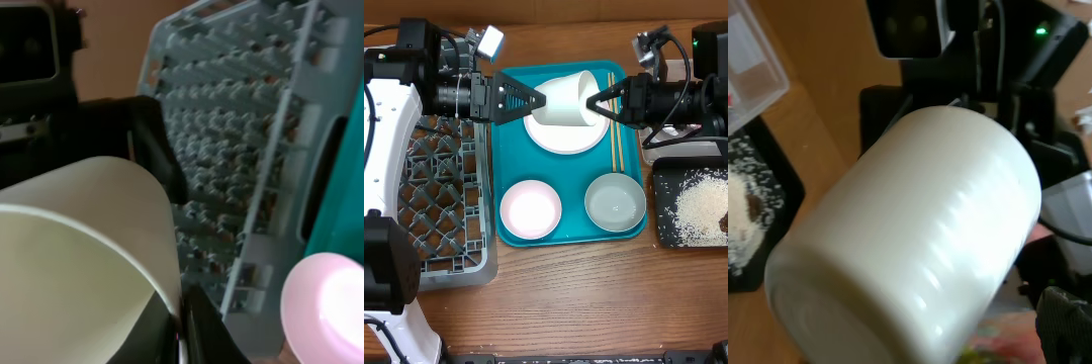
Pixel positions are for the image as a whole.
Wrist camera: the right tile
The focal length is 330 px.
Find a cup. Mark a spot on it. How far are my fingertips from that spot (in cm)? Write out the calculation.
Where the fingertips would meet: at (878, 299), depth ≈ 9.5 cm
Cup: at (905, 223), depth ≈ 9.9 cm
Forward = object depth - fingertip depth = 9.9 - 9.5 = 0.4 cm
Right of the fingertips ≈ 0.8 cm
Down from the fingertips ≈ -2.2 cm
Straight-line distance = sqrt(forward^2 + right^2 + down^2) = sqrt(0.4^2 + 0.8^2 + (-2.2)^2) = 2.4 cm
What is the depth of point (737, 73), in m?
0.573
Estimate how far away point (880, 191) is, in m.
0.105
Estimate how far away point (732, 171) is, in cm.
51.4
